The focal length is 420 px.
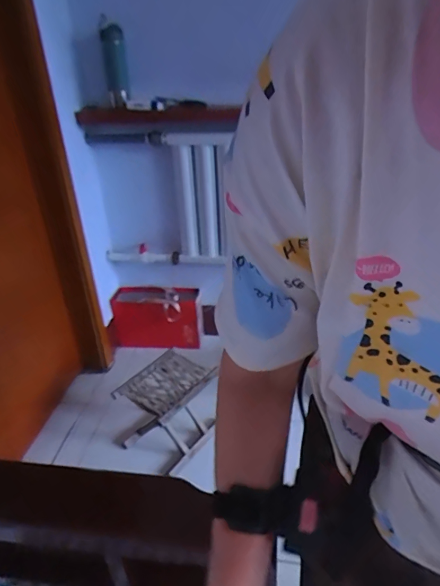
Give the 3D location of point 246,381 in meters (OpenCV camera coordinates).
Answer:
(0.025, 0.083, 0.396)

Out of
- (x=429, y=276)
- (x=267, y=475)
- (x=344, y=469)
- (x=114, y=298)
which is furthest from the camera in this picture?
(x=114, y=298)

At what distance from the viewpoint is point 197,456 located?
138.9cm

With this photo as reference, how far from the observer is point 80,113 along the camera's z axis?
1459mm

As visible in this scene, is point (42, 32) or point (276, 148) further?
point (42, 32)

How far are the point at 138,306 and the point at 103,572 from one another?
1.34 metres

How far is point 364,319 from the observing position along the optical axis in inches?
9.76

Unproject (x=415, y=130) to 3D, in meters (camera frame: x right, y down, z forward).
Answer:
(0.086, -0.072, 0.186)

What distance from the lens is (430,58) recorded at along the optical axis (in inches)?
6.86

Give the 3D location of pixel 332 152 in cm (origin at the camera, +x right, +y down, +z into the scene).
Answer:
(5.5, -6.9, 20.8)

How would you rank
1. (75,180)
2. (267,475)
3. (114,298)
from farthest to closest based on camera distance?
(114,298), (75,180), (267,475)

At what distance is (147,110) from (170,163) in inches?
8.04

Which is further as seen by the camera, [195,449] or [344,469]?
[195,449]

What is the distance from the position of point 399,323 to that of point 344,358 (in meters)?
0.05

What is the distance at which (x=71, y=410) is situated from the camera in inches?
63.02

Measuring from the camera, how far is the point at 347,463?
1.542 ft

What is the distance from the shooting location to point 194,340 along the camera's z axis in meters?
1.94

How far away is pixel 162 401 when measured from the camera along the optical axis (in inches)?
51.96

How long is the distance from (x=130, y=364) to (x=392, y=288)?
172.2cm

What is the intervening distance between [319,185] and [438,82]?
0.220ft

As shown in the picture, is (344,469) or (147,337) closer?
(344,469)

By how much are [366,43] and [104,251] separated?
5.668ft

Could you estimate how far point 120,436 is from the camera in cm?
148.6
